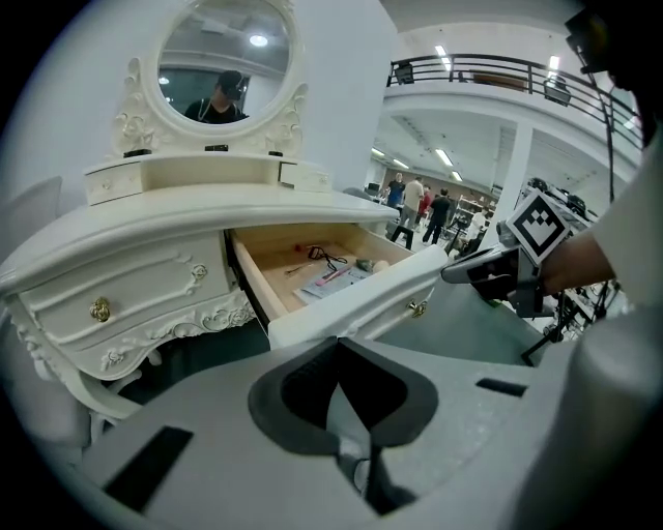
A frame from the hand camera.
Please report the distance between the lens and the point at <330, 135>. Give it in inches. About 23.6 in
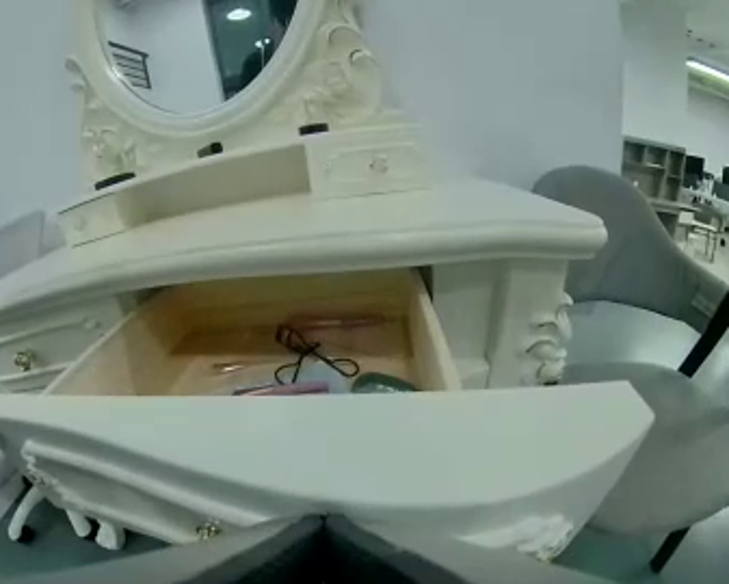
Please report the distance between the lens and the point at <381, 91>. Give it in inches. About 22.6 in
